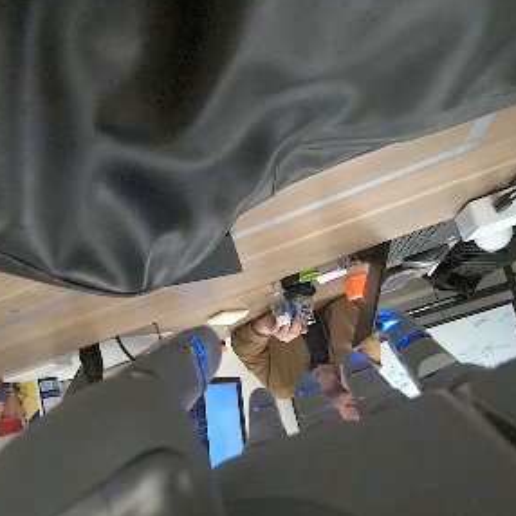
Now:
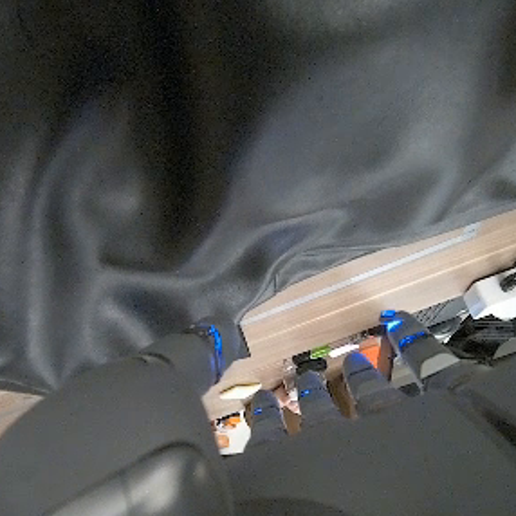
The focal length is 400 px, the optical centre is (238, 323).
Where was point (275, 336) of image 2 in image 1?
[266, 254]
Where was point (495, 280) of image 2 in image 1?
[488, 200]
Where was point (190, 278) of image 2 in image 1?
[189, 160]
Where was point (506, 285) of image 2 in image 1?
[499, 206]
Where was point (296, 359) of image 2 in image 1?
[285, 283]
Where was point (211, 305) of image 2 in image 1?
[210, 196]
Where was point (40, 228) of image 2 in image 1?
[32, 69]
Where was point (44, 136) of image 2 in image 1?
out of view
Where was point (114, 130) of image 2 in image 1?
out of view
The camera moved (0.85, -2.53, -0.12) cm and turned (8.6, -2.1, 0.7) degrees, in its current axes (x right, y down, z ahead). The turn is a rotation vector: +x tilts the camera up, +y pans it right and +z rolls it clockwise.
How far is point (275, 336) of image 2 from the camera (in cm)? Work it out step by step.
In image 1: (266, 254)
Lens distortion: small, but non-square pixels can throw off triangulation
Depth by eye ≈ 62.6 cm
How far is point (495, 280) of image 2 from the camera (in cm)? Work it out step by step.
In image 1: (488, 200)
Lens distortion: small, but non-square pixels can throw off triangulation
Depth by eye ≈ 64.8 cm
